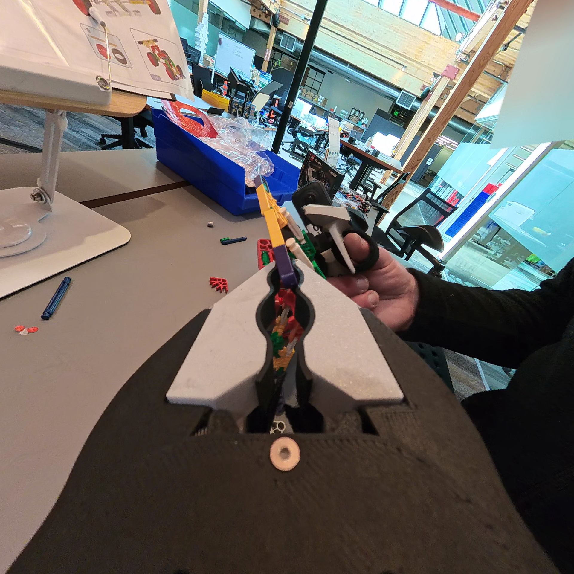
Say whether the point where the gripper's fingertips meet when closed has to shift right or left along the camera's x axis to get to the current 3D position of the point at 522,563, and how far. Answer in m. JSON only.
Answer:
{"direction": "right", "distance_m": 0.038}

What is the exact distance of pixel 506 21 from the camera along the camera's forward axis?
8.468 feet

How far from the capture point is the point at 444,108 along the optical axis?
3.087 metres

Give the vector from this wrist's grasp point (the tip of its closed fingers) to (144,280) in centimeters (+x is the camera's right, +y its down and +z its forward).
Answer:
(-17.9, 0.7, 15.1)

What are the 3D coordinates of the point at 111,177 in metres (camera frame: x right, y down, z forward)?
(-0.326, -0.203, 0.447)

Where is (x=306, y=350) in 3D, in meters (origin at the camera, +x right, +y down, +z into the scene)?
(0.006, 0.020, 0.077)

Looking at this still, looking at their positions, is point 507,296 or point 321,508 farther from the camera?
point 507,296

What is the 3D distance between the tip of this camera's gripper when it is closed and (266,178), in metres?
0.570

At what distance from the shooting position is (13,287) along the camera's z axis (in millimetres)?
232

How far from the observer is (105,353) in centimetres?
22.4

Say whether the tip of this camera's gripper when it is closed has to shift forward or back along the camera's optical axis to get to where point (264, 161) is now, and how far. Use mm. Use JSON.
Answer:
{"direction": "forward", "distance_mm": 411}

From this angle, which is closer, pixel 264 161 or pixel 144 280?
pixel 144 280

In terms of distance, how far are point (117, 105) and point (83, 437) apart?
0.321m

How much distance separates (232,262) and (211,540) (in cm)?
37.6

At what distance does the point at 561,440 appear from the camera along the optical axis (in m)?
0.189

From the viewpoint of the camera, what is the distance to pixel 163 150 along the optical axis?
54.8 cm

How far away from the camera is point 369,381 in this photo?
0.068 metres

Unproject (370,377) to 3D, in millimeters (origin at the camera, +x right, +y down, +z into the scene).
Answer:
(24, 26, 69)

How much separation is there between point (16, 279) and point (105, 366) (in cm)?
13.5

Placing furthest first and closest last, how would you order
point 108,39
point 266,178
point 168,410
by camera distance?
point 266,178 > point 108,39 > point 168,410

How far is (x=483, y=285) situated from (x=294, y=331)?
15.676 feet

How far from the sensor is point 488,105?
495.6 cm

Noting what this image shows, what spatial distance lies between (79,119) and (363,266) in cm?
418.1

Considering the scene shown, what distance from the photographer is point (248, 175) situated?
0.489 m

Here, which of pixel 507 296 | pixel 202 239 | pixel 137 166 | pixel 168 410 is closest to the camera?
pixel 168 410

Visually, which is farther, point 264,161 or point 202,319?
point 264,161

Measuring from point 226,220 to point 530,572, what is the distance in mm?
510
